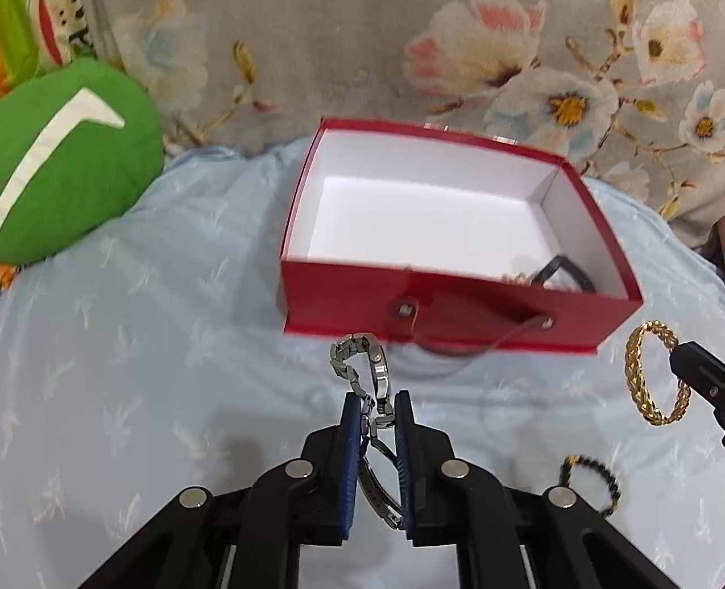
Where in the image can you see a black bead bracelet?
(593, 478)

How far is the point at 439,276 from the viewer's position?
241mm

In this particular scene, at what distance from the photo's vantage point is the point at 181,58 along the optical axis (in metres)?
0.365

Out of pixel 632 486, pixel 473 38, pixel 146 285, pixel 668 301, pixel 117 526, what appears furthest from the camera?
pixel 668 301

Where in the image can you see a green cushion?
[53, 163]

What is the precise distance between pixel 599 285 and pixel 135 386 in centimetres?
46.8

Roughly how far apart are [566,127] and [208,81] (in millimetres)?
545

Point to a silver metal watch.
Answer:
[368, 365]

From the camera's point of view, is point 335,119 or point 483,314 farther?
point 335,119

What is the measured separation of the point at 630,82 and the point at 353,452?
1.986ft

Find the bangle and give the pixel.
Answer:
[653, 379]

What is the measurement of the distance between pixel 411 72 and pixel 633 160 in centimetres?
42.9

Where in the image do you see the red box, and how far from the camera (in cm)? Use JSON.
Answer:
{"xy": [451, 311], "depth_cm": 27.2}

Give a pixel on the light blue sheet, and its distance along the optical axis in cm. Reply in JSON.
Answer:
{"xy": [121, 396], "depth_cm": 23.7}

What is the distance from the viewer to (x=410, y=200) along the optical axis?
0.432m

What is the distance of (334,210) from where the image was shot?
41.0 centimetres

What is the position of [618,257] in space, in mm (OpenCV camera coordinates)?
(264, -42, 291)

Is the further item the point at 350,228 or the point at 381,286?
the point at 350,228

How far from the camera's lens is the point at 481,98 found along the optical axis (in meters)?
0.429

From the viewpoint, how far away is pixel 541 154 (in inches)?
15.50

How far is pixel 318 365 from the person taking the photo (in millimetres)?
282

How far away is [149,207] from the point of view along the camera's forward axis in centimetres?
41.1

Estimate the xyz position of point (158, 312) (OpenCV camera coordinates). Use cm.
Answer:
(-19.9, 1.5, 30.0)
